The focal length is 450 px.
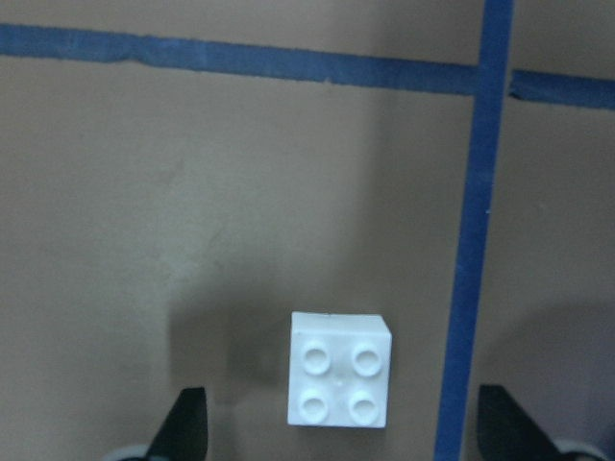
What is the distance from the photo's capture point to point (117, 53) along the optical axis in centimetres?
15.1

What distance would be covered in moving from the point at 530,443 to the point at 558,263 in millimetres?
75

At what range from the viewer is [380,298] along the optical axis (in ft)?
0.535

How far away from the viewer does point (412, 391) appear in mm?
168

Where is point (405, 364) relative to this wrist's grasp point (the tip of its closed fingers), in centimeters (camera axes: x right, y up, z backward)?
(2.3, 0.8, -0.6)

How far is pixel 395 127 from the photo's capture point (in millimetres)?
156

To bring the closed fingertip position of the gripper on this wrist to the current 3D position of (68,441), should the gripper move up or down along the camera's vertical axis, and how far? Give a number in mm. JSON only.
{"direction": "down", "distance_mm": 20}

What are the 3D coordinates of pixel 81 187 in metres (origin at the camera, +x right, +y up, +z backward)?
(-0.080, 0.016, -0.155)

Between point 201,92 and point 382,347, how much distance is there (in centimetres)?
10.5

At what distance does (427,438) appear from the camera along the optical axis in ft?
0.556

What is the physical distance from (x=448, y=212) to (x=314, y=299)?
0.188 ft

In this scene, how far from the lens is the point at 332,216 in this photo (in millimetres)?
159

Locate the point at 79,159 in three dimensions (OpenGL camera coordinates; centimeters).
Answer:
(-8.0, 2.5, -15.4)

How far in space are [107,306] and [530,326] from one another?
155 millimetres

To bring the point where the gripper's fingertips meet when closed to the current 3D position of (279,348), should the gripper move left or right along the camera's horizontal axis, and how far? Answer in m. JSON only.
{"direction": "left", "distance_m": 0.024}

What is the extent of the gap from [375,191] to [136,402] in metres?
0.116

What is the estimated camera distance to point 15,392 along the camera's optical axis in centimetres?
16.2

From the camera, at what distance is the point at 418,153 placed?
0.515ft

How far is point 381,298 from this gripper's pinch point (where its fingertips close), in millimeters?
36

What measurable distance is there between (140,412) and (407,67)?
157 millimetres

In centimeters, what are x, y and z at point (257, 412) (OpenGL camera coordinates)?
(-2.0, -6.7, -16.6)

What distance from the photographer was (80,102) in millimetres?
152
